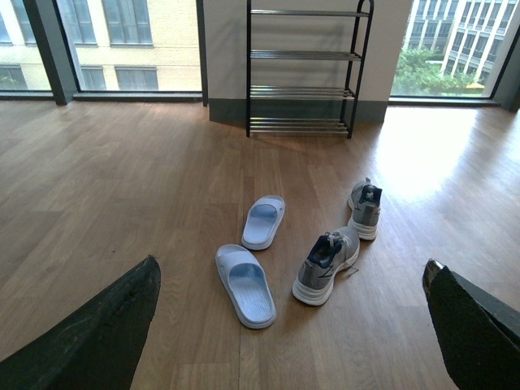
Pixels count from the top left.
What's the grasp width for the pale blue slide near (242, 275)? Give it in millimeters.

around 93 millimeters

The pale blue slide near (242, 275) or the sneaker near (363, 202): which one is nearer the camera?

the pale blue slide

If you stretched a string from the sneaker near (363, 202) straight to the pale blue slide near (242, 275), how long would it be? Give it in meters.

around 0.387 meters

